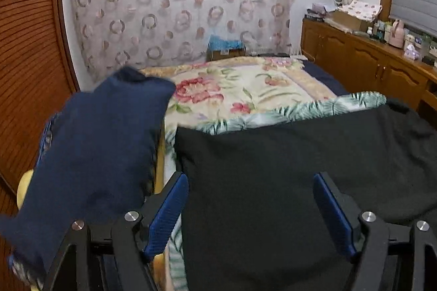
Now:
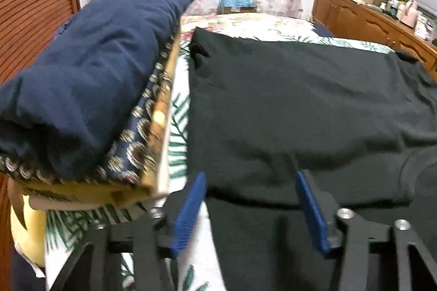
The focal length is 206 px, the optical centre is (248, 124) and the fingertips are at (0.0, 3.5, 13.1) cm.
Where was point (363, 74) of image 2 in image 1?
[353, 150]
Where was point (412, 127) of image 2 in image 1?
[400, 206]
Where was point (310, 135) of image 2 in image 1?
[296, 251]
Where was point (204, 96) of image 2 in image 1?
[194, 215]
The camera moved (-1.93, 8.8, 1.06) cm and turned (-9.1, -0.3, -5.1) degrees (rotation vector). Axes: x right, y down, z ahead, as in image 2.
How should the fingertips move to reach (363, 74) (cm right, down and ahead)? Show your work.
In image 1: (353, 150)
Lens distortion: too large to triangulate
Estimated depth: about 27.7 cm
Right of the camera: about 17.9 cm
Down from the camera: about -7.9 cm
From the fingertips = (right, down, depth) - fingertips = (17.9, -7.9, 27.7) - (0.0, 3.5, 13.1) = (17.9, -11.4, 14.6) cm
Between the fingers? no
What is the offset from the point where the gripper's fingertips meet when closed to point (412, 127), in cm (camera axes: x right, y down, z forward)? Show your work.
In image 1: (400, 206)
Lens distortion: too large to triangulate
Estimated depth: about 20.3 cm
Right of the camera: about 21.1 cm
Down from the camera: about 0.3 cm
From the fingertips = (right, down, depth) - fingertips = (21.1, 0.3, 20.3) - (0.0, 3.5, 13.1) = (21.1, -3.2, 7.2) cm
Between the fingers? no
